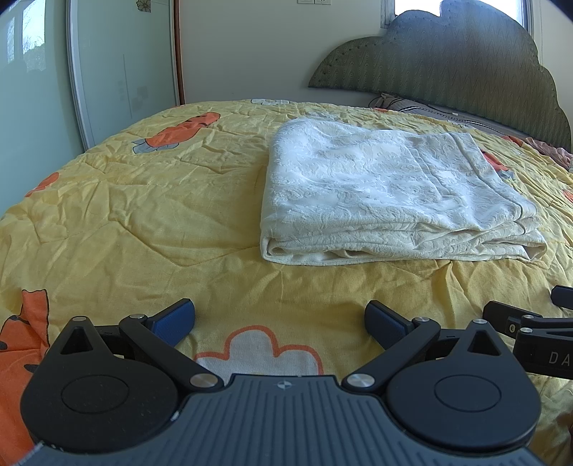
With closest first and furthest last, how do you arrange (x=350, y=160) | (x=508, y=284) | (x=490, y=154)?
1. (x=508, y=284)
2. (x=350, y=160)
3. (x=490, y=154)

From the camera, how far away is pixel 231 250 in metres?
0.182

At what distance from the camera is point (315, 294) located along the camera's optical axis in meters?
0.153

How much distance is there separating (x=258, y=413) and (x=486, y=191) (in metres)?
0.280

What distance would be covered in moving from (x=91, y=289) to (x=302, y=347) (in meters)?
0.144

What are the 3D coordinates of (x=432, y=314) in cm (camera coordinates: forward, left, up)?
(13.9, -9.1, -4.4)

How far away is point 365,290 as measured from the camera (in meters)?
0.157

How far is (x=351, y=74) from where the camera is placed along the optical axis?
114.6 centimetres

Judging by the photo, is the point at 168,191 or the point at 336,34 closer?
the point at 168,191

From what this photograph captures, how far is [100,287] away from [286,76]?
4.623 ft

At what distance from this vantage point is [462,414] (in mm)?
40

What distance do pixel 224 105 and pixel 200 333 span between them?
0.615 m

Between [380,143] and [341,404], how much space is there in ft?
0.936

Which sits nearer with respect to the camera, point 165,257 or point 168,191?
point 165,257

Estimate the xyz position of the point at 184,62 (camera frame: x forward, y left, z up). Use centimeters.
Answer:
(118.7, 55.4, 100.7)

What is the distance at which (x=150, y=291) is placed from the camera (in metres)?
0.151

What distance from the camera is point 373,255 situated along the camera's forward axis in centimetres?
17.0

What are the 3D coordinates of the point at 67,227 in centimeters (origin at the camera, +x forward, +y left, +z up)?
(20.0, 21.3, 1.3)

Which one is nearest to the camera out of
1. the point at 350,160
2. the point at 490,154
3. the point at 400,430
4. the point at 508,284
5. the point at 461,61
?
the point at 400,430

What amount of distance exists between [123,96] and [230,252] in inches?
42.20

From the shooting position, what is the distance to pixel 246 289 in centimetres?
15.6

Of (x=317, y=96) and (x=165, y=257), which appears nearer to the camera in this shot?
(x=165, y=257)

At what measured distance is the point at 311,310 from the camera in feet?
0.472
